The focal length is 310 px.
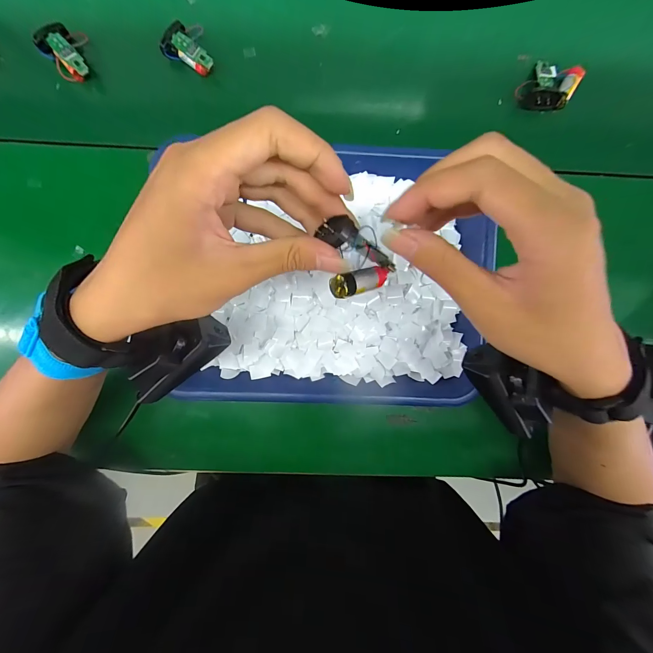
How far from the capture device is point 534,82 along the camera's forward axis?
323mm

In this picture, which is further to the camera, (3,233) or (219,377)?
(3,233)

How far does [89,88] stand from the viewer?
331 mm

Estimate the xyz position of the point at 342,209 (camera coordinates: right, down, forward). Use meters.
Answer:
(0.009, -0.064, 0.168)

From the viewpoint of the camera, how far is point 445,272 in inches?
6.03

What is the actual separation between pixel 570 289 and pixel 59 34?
489 mm

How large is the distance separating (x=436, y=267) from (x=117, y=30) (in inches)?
17.60

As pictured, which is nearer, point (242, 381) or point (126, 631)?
point (126, 631)

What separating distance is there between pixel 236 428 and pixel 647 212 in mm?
565

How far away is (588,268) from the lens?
0.412 ft

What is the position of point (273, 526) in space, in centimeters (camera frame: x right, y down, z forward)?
(-5.7, 21.4, 33.1)

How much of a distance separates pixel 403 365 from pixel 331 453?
13.3 cm

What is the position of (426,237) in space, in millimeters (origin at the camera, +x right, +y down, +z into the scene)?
(48, -43, 150)

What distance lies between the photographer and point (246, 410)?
34.4 cm

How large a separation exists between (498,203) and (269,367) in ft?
0.818

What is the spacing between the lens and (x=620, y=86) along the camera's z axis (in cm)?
40.9

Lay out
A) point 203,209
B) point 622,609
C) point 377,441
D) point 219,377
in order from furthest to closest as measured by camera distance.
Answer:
point 377,441, point 219,377, point 622,609, point 203,209

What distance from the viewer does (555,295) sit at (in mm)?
135

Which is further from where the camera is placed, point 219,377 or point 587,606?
point 219,377

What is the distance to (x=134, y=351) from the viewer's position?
0.174 m

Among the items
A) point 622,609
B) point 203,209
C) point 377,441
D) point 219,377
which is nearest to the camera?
point 203,209

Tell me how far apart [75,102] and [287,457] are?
452 mm

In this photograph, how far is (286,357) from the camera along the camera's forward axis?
31.9cm
